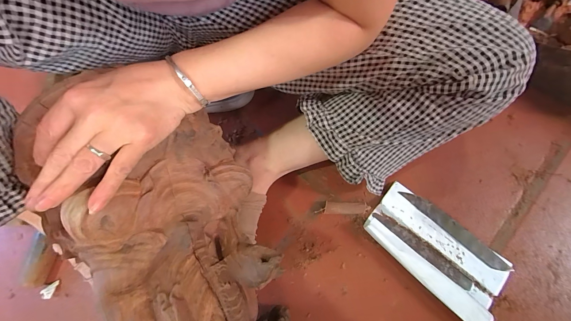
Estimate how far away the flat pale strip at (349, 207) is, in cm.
43.5
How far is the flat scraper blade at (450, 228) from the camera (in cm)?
42.1
